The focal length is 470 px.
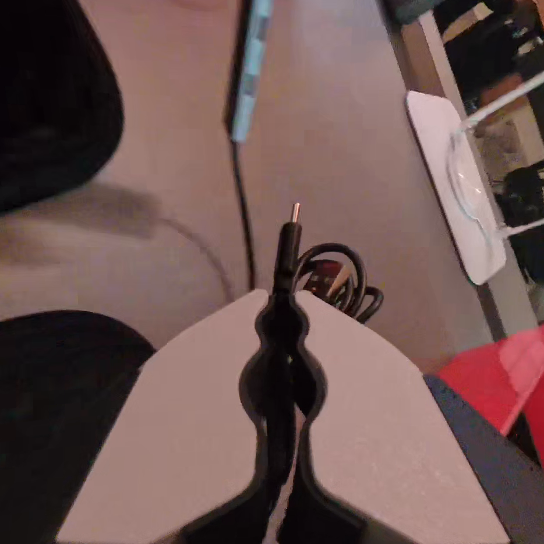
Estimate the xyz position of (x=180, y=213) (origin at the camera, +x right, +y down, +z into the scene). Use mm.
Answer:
(-46, -27, 248)

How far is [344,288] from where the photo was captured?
0.500 feet

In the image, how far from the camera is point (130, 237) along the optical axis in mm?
222

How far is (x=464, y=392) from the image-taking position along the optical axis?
29.5 centimetres

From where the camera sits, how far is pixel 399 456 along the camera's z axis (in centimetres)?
7.4

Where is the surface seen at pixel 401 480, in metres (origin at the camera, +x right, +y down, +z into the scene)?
(0.021, 0.033, 0.070)

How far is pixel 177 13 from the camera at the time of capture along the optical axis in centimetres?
29.8

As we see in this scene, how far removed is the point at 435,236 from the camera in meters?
0.48

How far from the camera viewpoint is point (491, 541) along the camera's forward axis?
2.36 inches

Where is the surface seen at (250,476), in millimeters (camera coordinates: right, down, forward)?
(-3, 33, 70)

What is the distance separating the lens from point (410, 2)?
54.7 cm

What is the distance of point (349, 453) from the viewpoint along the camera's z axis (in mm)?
74
